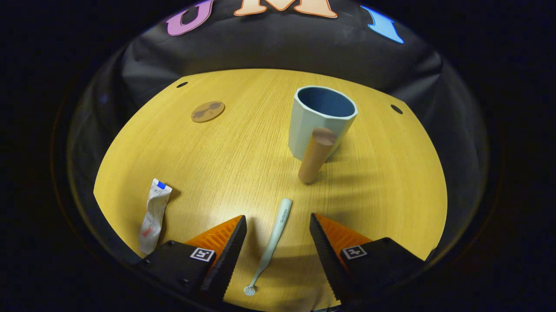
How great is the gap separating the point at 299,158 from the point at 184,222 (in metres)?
0.222

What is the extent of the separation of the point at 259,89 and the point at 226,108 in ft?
0.423

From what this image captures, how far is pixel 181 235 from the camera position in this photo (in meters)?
0.145

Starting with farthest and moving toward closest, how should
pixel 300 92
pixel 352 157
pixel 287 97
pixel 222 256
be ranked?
pixel 287 97, pixel 352 157, pixel 300 92, pixel 222 256

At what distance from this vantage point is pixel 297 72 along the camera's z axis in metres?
0.441

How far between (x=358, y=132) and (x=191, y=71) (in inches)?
29.41

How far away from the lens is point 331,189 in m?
0.200

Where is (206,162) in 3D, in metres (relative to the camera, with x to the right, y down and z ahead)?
(-0.125, 0.006, 0.219)

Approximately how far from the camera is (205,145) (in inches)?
9.37

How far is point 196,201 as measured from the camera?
18.1cm

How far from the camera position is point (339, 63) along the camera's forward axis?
0.383 metres

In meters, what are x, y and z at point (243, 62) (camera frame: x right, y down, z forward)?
(-0.150, -0.461, 0.431)

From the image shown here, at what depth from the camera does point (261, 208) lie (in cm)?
18.2

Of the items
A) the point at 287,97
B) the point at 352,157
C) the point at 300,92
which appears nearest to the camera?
the point at 300,92

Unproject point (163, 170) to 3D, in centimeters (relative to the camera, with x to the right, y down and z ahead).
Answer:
(-23.3, 2.5, 20.9)

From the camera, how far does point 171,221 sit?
0.510 feet

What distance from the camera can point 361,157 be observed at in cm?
23.6

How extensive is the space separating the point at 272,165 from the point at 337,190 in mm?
113

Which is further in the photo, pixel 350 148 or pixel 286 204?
pixel 350 148

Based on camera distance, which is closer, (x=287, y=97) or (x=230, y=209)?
(x=230, y=209)

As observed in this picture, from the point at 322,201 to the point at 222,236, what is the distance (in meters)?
0.148

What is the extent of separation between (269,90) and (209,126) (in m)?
0.207

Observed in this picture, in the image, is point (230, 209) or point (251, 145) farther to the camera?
point (251, 145)
